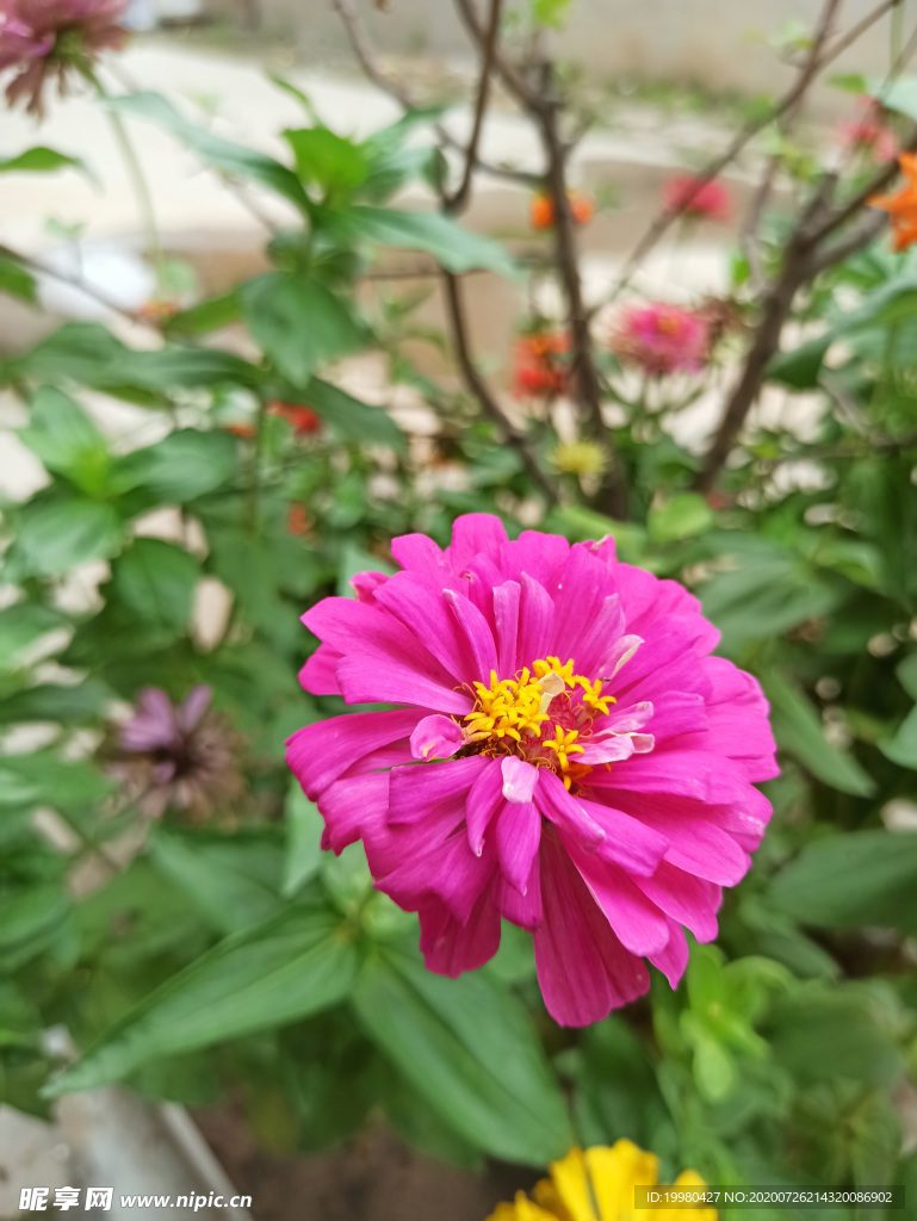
From this vantage point, how far off is the twig at [575, 298]? -> 303 millimetres
Find the distance between the pink zinnia flower at [537, 756] and the camera. -> 146 millimetres
The pink zinnia flower at [537, 756] width? -> 71 millimetres
Could you figure out which of the bare brown branch at [485, 389] and the green leaf at [230, 995] is farther away? -> The bare brown branch
Looking at the flower center disc at [539, 716], how wide is it? -> 21 millimetres
